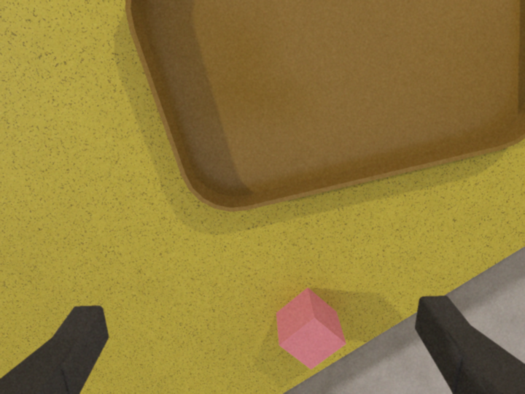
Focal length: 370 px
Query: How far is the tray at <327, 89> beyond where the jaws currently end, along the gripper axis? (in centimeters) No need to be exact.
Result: ~16 centimeters
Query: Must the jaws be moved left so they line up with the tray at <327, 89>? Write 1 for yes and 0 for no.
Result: 0
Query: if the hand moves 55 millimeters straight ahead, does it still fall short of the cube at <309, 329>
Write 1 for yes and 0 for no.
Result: 1
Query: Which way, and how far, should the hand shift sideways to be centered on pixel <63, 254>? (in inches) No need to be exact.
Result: left: 6 inches
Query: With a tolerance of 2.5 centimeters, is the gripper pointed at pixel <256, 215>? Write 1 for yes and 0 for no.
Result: 0
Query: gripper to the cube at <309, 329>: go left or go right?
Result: right
